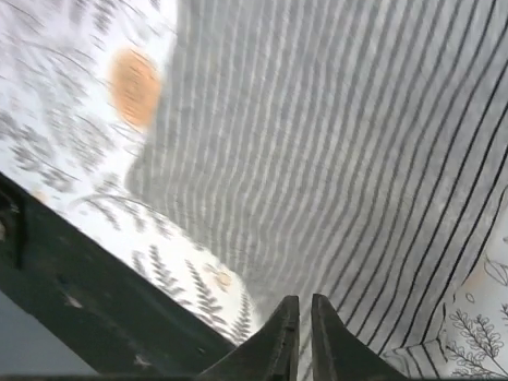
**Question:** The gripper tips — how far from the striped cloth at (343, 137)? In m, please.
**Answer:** About 0.080 meters.

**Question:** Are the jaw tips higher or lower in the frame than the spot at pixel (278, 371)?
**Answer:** Higher.

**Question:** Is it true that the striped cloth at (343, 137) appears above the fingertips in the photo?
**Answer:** Yes.

